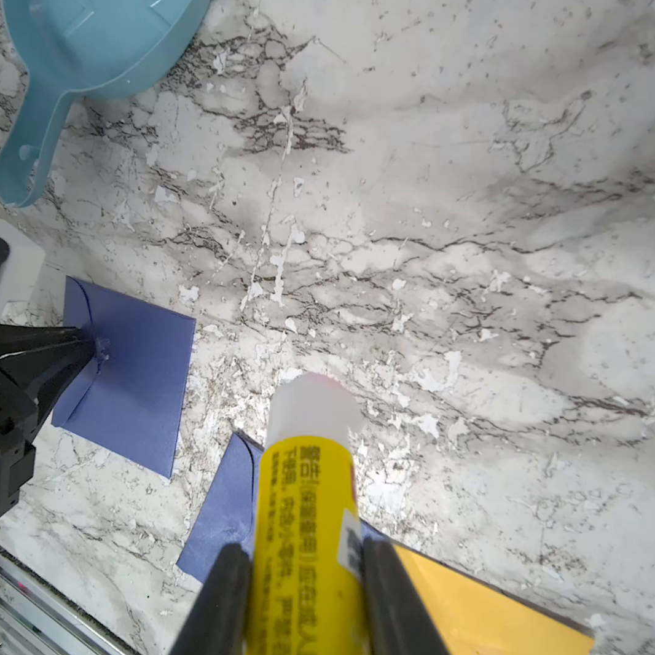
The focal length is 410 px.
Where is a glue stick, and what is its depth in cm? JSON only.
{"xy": [306, 653], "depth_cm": 6.3}
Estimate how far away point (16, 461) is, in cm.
20.4
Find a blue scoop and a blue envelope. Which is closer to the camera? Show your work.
Blue scoop: pixel (102, 26), depth ≈ 25.9 cm
Blue envelope: pixel (122, 400), depth ≈ 29.7 cm
Depths: 25.9 < 29.7
Answer: blue scoop
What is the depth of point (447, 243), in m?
0.210
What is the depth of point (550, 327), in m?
0.199
